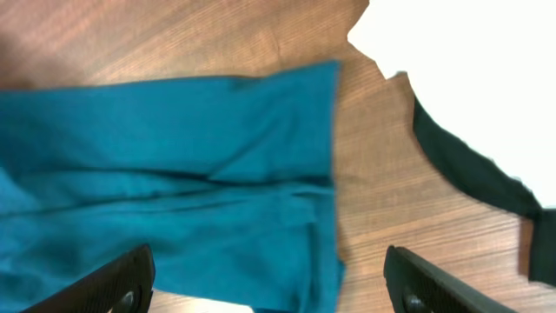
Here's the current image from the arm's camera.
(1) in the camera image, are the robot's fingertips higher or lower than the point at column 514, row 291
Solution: higher
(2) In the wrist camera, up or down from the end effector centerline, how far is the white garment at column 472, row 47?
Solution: 59 millimeters up
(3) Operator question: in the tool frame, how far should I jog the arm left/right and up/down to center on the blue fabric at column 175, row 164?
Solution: 112 millimeters left and 67 millimeters down
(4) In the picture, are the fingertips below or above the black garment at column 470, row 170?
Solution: below
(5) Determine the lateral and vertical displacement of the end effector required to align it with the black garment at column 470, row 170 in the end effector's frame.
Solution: 159 millimeters right and 35 millimeters down
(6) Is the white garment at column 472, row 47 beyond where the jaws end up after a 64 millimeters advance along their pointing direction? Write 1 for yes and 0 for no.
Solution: 1
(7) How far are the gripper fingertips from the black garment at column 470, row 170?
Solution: 209 millimeters
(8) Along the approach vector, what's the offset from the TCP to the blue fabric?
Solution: 206 millimeters
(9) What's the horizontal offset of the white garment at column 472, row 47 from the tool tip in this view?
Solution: 142 millimeters right
